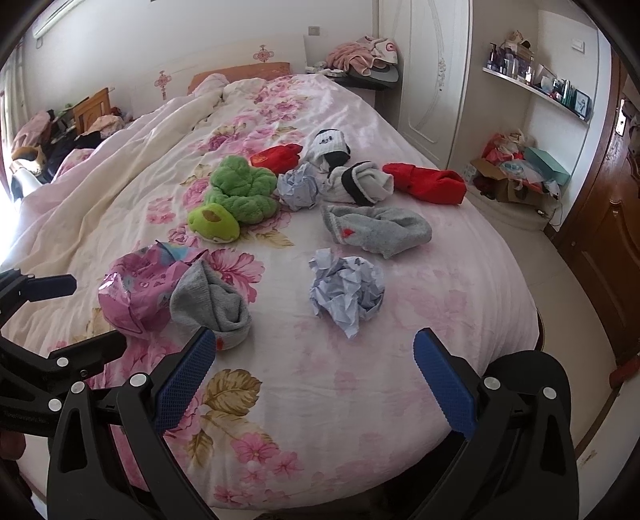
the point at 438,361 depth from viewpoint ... 8.4 centimeters.
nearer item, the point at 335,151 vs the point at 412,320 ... The point at 412,320.
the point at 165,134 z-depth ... 54.7 centimeters.
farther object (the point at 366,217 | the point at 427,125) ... The point at 427,125.
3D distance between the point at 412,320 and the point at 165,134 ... 75.7 centimeters.
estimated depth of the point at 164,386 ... 6.3 centimeters.
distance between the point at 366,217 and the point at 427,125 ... 139.2 centimeters.
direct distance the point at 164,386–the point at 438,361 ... 10.2 centimeters.
